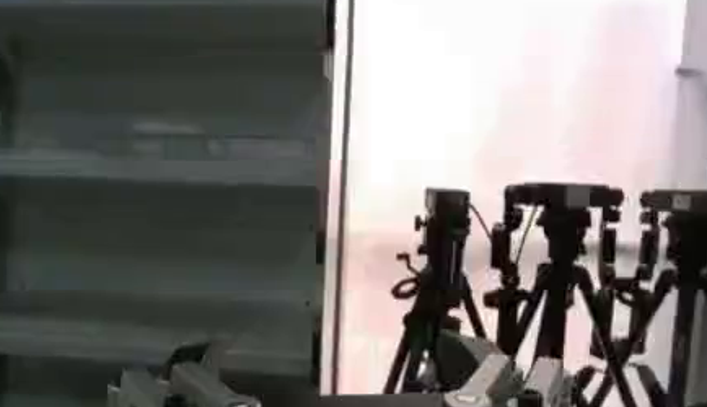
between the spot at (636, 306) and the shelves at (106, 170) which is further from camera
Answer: The spot at (636, 306)
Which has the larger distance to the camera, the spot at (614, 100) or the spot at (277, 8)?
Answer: The spot at (614, 100)
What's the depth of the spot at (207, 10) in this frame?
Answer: 1.11 m
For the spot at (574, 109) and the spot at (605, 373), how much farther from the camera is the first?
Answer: 0.30 m
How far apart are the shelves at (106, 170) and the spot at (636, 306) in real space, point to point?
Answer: 1.21 m
